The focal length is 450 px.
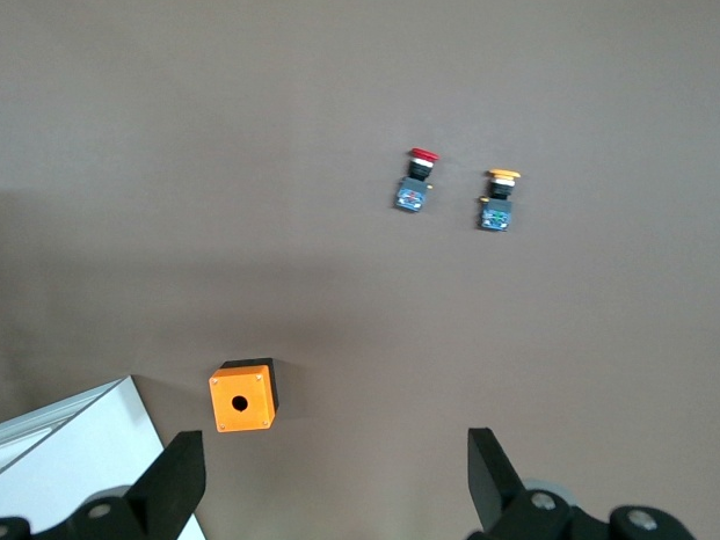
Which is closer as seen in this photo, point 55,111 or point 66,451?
point 66,451

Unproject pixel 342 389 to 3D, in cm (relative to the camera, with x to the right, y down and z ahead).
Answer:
(-2.5, 17.3, 64.6)

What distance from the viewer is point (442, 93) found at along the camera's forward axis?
579 millimetres

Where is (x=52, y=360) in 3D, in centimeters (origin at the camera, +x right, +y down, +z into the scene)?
(-44.8, 13.3, 65.2)

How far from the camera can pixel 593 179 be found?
0.59 meters

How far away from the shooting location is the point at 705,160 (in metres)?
0.58

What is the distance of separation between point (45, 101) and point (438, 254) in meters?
0.56

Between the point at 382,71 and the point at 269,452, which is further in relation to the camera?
the point at 269,452

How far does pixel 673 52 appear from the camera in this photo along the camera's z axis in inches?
22.08

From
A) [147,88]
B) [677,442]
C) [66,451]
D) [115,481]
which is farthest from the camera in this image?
[677,442]

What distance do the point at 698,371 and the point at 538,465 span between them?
0.862 ft

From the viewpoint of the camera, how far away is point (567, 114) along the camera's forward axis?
1.894 feet

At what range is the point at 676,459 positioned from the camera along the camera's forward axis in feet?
2.12

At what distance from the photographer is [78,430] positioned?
1.681 ft

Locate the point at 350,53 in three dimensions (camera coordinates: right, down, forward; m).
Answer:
(-0.012, -0.277, 0.575)

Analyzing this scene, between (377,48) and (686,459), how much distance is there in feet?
2.39

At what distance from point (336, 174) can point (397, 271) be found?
0.15 meters

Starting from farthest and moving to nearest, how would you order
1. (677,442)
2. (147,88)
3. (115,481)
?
(677,442)
(147,88)
(115,481)

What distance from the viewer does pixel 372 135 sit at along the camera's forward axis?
0.59 m

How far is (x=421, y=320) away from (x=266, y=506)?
1.228 feet

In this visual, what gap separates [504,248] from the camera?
0.61m

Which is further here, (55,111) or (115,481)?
(55,111)

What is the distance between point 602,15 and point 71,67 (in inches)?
27.00
